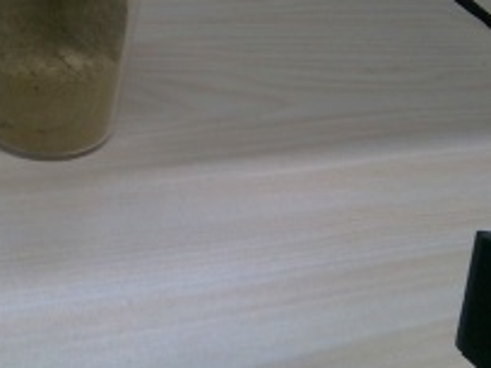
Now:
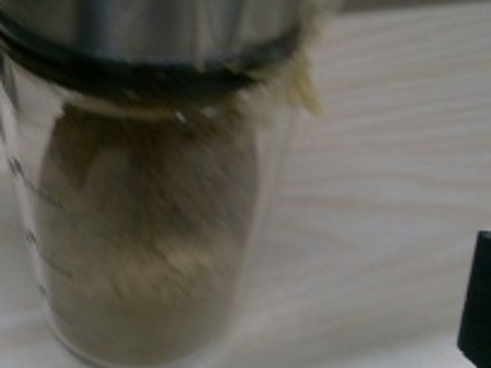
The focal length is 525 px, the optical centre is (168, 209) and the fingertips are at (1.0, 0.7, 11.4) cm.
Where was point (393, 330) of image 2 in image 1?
[215, 153]
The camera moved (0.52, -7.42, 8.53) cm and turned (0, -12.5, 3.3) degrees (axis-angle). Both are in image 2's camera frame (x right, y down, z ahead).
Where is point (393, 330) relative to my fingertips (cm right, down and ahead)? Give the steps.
Same point in image 1: (215, 153)
Lens distortion: small
Corrected for the turn = (215, 153) rotated by (0, 12.5, -3.3) degrees = (331, 144)
Disparity in y = 144 - 330 = -186 px
Pixels from centre = 144 - 209 = -65 px
Depth = (focal length · move down - pixels from centre · move ahead) / disparity = (525 · (-7.42) - (-65) · 8.53) / (-186) = (-3895.5 - (-554.45)) / (-186) = -3341.05 / (-186) = 18.0 cm
Right of the camera = (x - centre x) · depth / focal length = (393 - 168) · 18.0 / 525 = 7.7 cm
Down from the camera = (y - centre y) · depth / focal length = (330 - 209) · 18.0 / 525 = 4.1 cm
Offset = (right, down, depth) - fingertips = (7.7, 4.1, 18.0) - (1.0, 0.7, 11.4) = (6.7, 3.4, 6.6) cm
Between the fingers? no
